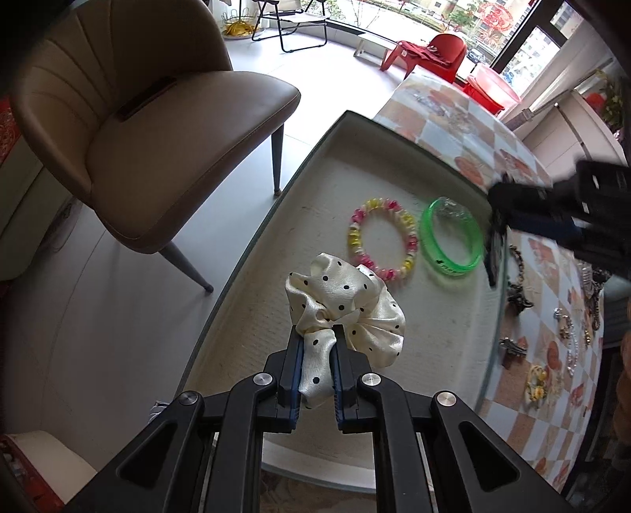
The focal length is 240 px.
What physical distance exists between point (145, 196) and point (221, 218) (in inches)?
19.39

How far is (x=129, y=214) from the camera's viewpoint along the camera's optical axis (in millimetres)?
292

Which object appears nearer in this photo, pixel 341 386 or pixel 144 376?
pixel 341 386

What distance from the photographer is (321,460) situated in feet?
0.469

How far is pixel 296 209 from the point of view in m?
0.193

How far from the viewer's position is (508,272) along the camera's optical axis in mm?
231

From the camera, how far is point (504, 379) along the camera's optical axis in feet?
0.627

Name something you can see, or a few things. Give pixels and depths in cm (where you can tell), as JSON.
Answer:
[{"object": "scrunchie", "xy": [347, 312], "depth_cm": 11.4}, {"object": "table", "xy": [552, 347]}, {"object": "beaded bracelet", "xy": [381, 240]}, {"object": "tray", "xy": [276, 221], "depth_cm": 16.8}]

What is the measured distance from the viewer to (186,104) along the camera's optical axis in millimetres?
368

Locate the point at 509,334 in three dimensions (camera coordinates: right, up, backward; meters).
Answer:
(0.218, -0.073, -0.208)

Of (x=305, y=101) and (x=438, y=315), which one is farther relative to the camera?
(x=305, y=101)

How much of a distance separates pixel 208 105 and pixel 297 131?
67.8 cm

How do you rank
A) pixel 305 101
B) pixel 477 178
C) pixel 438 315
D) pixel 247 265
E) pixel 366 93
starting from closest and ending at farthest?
pixel 247 265 → pixel 438 315 → pixel 477 178 → pixel 305 101 → pixel 366 93

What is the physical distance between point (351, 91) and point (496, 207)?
1431mm

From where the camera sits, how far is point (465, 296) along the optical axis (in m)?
0.205

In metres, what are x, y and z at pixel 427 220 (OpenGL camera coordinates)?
(0.099, 0.045, -0.201)

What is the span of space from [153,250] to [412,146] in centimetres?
39.1

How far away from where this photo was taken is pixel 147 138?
0.332 meters
